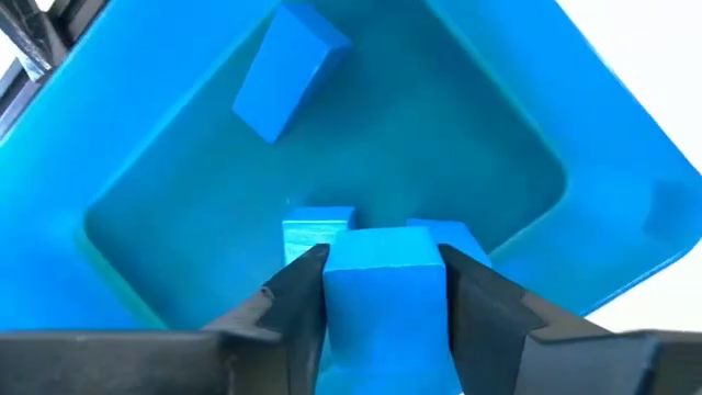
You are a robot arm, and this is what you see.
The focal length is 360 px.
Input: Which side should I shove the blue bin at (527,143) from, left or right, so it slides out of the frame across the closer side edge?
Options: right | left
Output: left
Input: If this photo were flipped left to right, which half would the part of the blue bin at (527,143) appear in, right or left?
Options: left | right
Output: left
